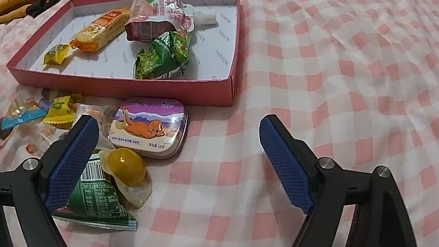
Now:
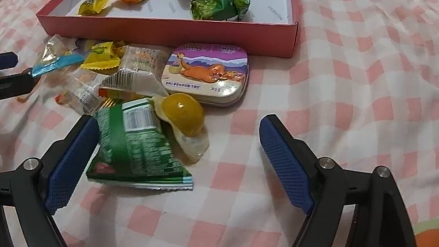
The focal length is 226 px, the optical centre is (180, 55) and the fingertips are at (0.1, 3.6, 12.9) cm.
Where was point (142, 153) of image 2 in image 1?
[94, 199]
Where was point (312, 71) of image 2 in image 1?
[247, 122]
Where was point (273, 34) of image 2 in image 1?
[207, 89]
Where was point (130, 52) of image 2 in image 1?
[82, 109]
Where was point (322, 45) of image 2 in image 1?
[262, 92]
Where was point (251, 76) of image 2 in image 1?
[189, 129]
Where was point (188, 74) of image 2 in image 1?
[131, 130]
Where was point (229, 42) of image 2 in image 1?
[168, 96]
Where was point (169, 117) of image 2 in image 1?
[113, 170]
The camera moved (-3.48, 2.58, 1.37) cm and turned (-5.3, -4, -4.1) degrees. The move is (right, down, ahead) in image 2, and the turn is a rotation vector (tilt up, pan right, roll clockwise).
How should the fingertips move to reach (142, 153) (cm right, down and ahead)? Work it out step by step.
Match in image 1: (94, 199)
Lens distortion: too large to triangulate
Depth ≈ 10.7 cm
Right of the camera ≈ -1.9 cm
Down from the camera ≈ 5.0 cm
Offset = (right, down, depth) - fingertips = (-1.9, 5.0, 10.7) - (0.1, 3.6, 12.9) = (-2.0, 1.4, -2.2) cm
Between the fingers? maybe
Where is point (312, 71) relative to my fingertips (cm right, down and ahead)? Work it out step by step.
Match in image 1: (247, 122)
Lens distortion: too large to triangulate
Depth ≈ 13.7 cm
Right of the camera ≈ 9.1 cm
Down from the camera ≈ 1.1 cm
Offset = (right, down, depth) - fingertips = (9.1, 1.1, 13.7) - (0.1, 3.6, 12.9) = (9.0, -2.5, 0.8) cm
Between the fingers? no
